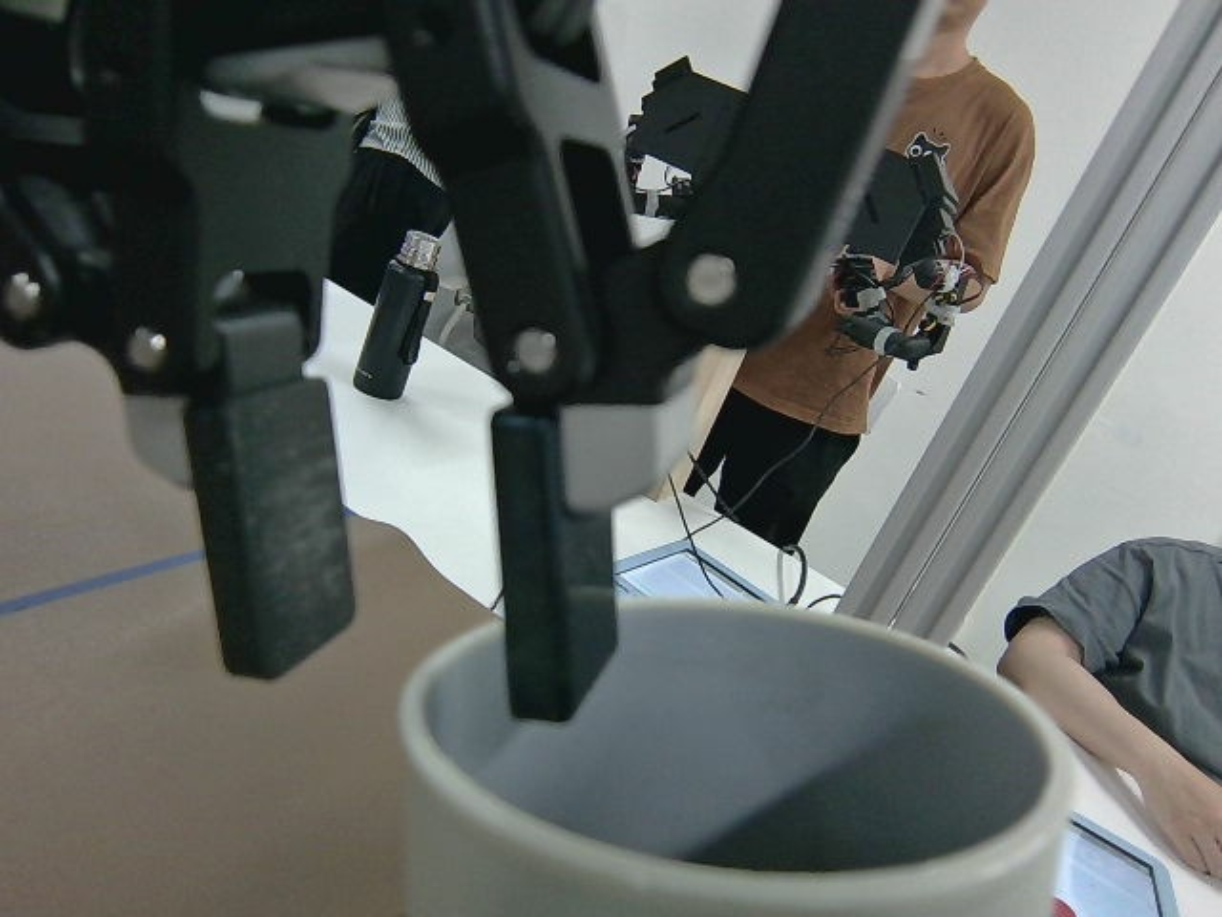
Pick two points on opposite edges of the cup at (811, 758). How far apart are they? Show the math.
Actual span ≈ 8.5 cm
Edges: (407, 758), (1068, 758)
Span in pixels = 1068 - 407 = 661 px
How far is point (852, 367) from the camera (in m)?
1.533
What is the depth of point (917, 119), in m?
1.503
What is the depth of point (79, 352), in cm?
79.2
